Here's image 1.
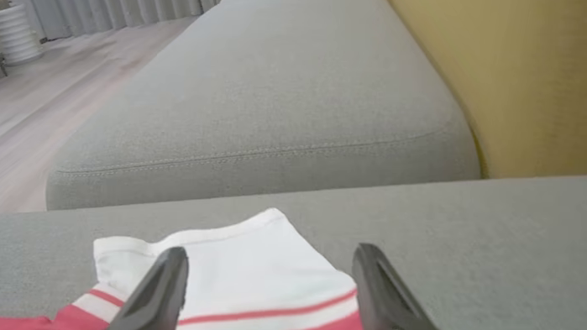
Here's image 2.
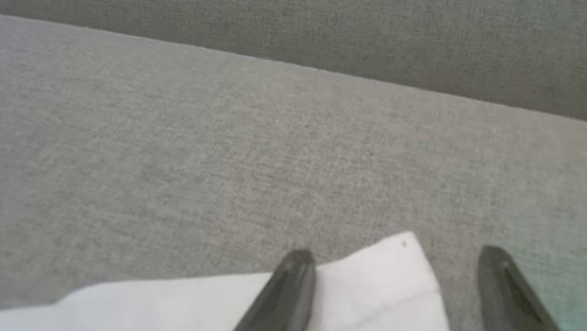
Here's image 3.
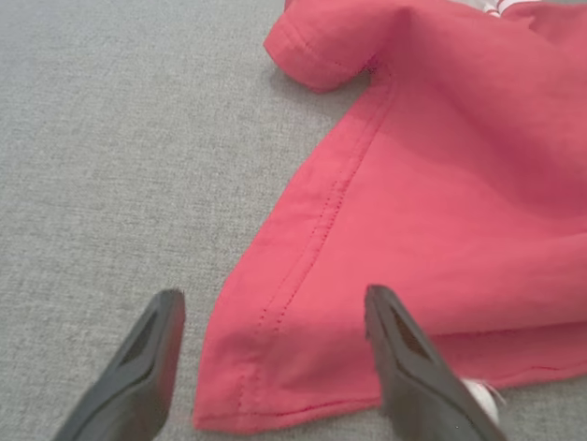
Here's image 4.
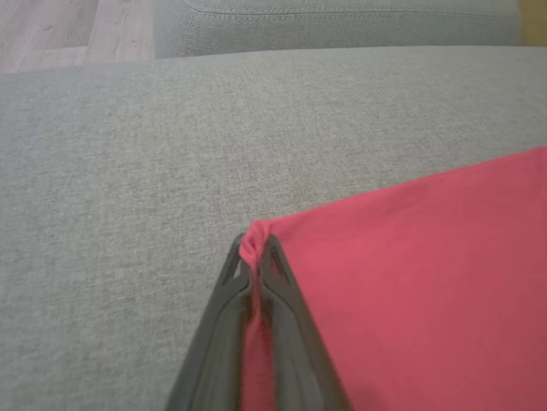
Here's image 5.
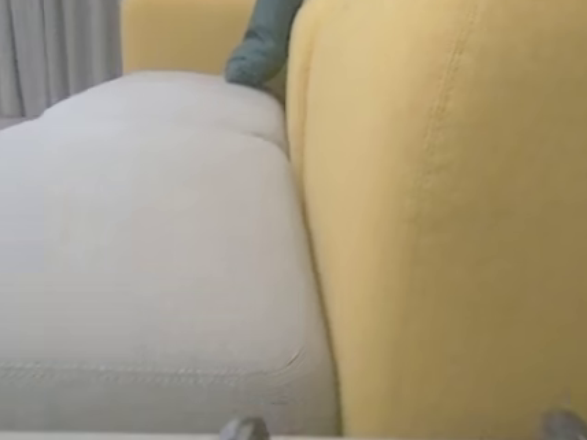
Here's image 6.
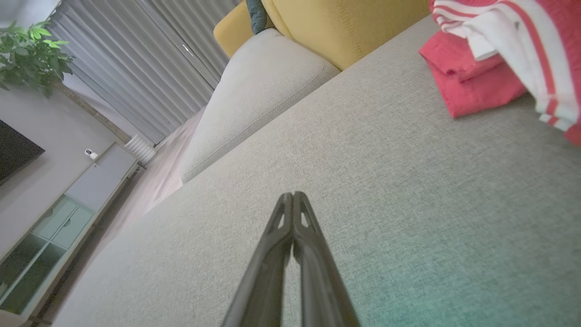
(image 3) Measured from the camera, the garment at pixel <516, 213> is 18.6 cm away.
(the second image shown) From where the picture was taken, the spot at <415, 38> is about 22.7 cm away.
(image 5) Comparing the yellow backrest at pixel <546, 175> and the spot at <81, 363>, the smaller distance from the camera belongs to the yellow backrest at pixel <546, 175>.
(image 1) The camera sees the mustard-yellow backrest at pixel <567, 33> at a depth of 36.9 cm.
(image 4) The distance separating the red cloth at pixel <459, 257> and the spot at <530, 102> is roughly 14.8 cm.
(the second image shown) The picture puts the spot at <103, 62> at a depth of 16.2 cm.
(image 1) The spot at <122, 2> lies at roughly 351.7 cm from the camera.
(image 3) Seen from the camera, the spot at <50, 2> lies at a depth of 31.3 cm.
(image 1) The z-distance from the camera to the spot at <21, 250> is 29.4 cm.
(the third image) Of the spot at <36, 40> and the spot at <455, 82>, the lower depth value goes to the spot at <455, 82>.
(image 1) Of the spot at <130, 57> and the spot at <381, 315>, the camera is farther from the spot at <130, 57>.
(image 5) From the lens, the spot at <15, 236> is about 72.7 cm away.
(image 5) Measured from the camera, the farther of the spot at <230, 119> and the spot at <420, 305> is the spot at <230, 119>.
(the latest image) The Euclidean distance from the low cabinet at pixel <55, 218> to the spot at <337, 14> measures 260.0 cm.
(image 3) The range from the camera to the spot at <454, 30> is 20.5 cm.
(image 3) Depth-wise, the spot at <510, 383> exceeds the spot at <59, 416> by 2.1 cm.
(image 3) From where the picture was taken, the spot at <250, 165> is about 19.3 cm away.
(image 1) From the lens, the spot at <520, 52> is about 42.0 cm away.
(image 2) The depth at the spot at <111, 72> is 15.6 cm.
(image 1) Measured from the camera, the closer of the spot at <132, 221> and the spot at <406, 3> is the spot at <132, 221>.
